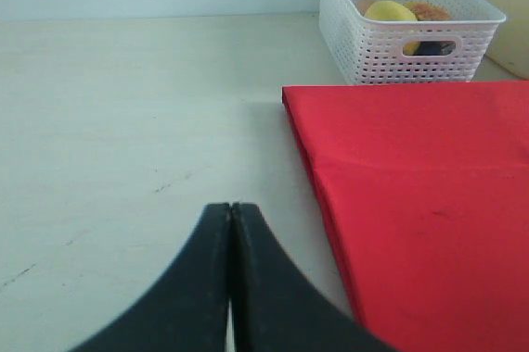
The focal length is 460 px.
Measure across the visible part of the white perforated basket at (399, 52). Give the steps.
True size ~ 22.5 cm
Edges: (319, 20), (505, 20)
Size in pixels = 505 - 319 = 186 px
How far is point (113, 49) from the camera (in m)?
0.582
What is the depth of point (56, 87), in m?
0.506
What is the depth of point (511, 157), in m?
0.390
